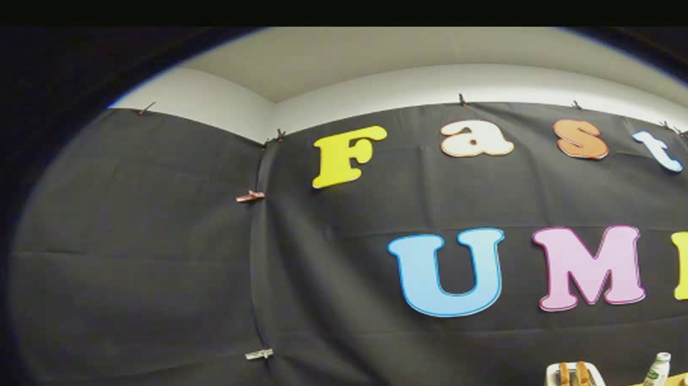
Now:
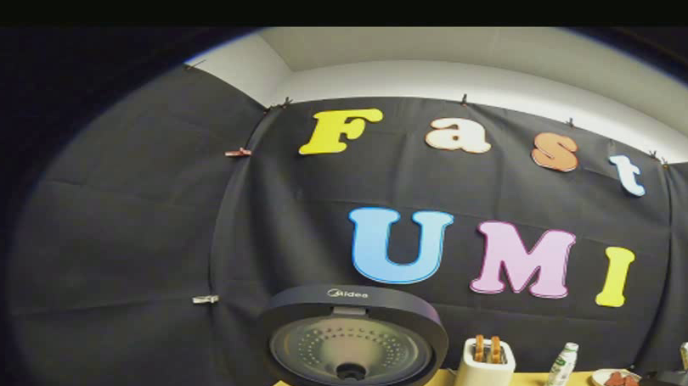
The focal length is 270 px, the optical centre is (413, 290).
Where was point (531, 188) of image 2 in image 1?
[573, 184]
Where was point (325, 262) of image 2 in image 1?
[377, 303]
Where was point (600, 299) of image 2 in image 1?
[678, 293]
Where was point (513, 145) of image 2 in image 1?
[535, 139]
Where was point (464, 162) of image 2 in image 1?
[493, 167]
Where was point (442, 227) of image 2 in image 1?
[493, 245]
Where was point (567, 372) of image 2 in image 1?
[661, 384]
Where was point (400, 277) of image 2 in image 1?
[462, 308]
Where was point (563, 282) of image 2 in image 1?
[638, 282]
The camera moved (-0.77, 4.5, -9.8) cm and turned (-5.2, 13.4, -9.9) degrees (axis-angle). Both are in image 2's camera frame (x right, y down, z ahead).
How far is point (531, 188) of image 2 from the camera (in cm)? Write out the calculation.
In image 1: (573, 184)
Lens distortion: too large to triangulate
Estimated depth: about 83.6 cm
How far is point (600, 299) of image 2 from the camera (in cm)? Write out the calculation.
In image 1: (678, 293)
Lens distortion: too large to triangulate
Estimated depth: about 87.3 cm
